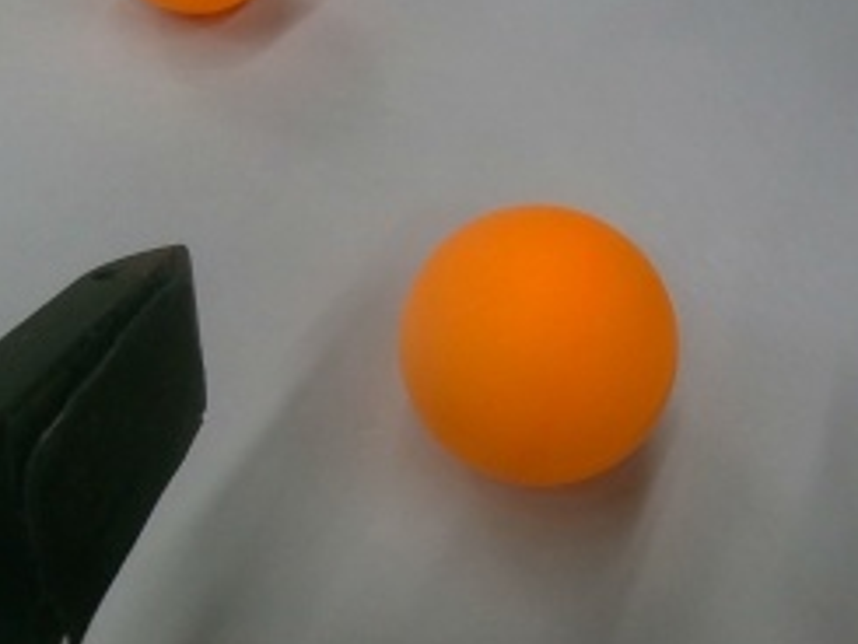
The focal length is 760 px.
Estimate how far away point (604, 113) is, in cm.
17.5
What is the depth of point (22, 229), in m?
0.14
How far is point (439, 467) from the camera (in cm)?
12.0
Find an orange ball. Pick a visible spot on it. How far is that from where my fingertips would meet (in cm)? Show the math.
Where the fingertips would meet: at (520, 281), depth ≈ 11.4 cm
Orange ball: at (541, 320), depth ≈ 9.4 cm
Forward = object depth − fingertip depth = 9.4 − 11.4 = -2.0 cm
Right of the fingertips ≈ 0.1 cm
Down from the fingertips ≈ 0.4 cm
Total distance = √(forward² + right² + down²) = √((-2.0)² + 0.1² + 0.4²) = 2.0 cm
